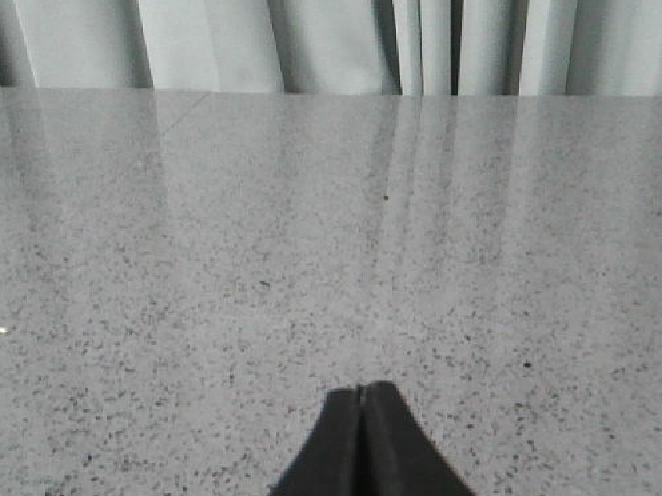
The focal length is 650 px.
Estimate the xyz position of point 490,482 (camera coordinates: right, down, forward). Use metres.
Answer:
(0.051, 0.074, 0.204)

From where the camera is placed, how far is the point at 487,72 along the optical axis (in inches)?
25.19

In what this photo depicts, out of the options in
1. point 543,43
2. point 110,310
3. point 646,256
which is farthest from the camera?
point 543,43

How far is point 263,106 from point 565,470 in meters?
0.460

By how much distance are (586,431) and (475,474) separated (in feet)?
0.148

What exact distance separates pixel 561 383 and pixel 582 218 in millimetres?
158

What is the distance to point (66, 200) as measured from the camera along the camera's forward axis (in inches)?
16.39

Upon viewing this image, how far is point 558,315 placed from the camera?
0.285 m

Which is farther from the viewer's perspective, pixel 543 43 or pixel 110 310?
pixel 543 43

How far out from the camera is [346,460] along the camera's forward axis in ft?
0.283

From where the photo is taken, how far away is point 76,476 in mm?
214

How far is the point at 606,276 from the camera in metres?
0.314

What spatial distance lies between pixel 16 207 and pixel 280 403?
0.832ft

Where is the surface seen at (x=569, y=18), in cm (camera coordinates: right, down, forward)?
(22.2, -21.4, 60.3)

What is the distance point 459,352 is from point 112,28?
52.8 cm

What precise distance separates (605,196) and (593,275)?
10.7 centimetres

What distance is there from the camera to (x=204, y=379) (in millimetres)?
254

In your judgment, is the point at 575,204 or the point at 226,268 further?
the point at 575,204

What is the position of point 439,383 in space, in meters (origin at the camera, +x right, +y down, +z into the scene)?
(0.042, 0.052, 0.248)

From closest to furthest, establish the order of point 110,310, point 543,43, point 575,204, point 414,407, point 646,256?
point 414,407 → point 110,310 → point 646,256 → point 575,204 → point 543,43

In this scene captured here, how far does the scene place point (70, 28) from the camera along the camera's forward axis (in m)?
0.640

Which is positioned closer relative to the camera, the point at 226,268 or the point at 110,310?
the point at 110,310

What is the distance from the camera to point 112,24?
64.5cm
